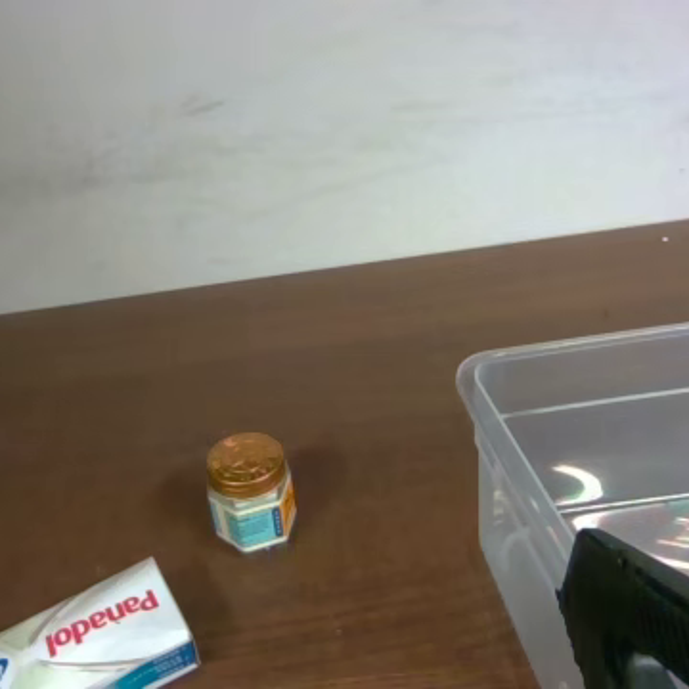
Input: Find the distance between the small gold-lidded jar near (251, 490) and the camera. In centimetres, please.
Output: Maybe 30.4 cm.
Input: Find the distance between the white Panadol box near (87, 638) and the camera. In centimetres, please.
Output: Maybe 25.9 cm.
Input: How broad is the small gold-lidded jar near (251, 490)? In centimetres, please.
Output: About 4.2 cm across.
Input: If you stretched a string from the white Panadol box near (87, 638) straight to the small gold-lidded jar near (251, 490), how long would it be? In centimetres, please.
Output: Around 9.7 cm.
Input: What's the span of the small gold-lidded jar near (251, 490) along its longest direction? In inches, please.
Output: close to 2.4 in
